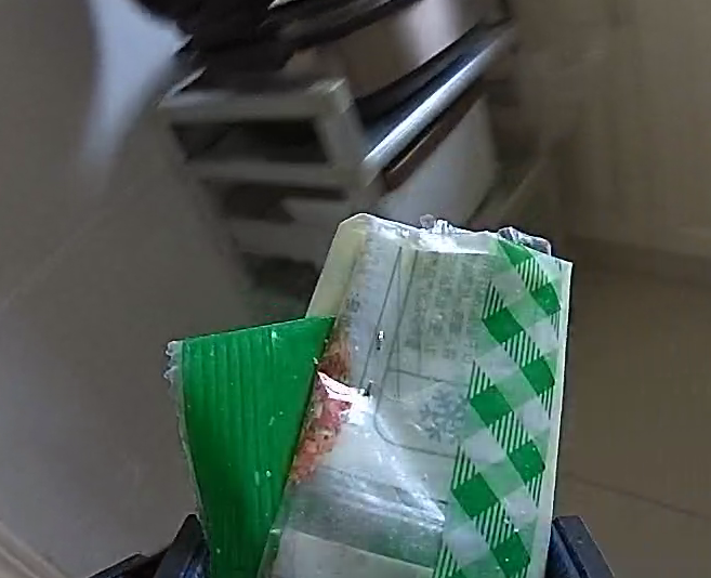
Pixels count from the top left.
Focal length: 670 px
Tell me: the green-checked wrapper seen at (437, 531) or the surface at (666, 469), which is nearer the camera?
green-checked wrapper seen at (437, 531)

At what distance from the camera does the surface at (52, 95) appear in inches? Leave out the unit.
27.8

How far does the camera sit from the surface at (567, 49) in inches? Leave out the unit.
36.0

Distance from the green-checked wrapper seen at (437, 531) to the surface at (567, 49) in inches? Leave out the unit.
37.9

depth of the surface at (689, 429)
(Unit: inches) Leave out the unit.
36.5

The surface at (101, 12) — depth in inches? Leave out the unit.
28.7

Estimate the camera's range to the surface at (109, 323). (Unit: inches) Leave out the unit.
32.4

